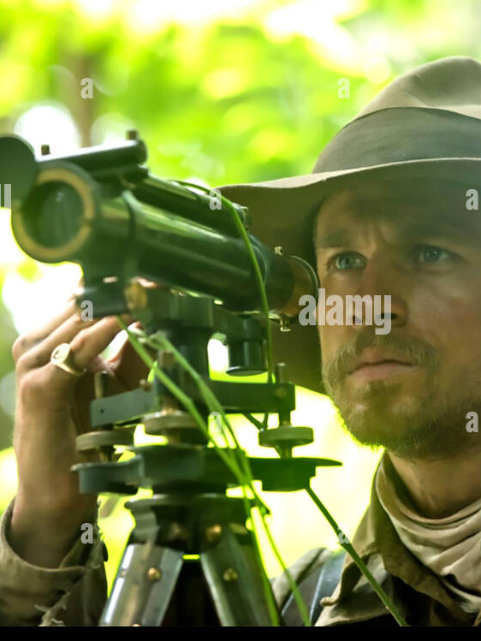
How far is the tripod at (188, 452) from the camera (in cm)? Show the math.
Edge pixels: (160, 280), (160, 625)
True span: about 19.3 cm
Apparent span = 625 - 280 = 345 px
Focal length: about 3090 px
Depth = focal length * true span / apparent span = 3090 * 19.3 / 345 = 172.9 cm
